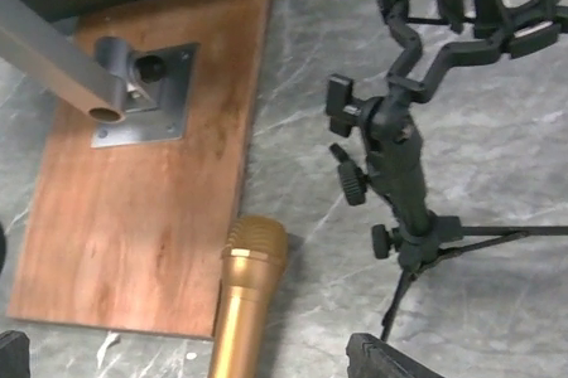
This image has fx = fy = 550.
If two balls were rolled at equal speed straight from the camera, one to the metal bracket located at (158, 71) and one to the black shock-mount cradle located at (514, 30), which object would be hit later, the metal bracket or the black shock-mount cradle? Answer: The metal bracket
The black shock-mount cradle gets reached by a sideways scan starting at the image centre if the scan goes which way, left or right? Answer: Right
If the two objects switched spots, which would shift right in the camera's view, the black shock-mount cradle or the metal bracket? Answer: The metal bracket
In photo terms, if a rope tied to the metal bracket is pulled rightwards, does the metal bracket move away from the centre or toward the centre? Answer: Toward the centre
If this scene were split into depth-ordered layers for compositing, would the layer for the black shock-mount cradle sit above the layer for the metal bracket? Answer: Yes
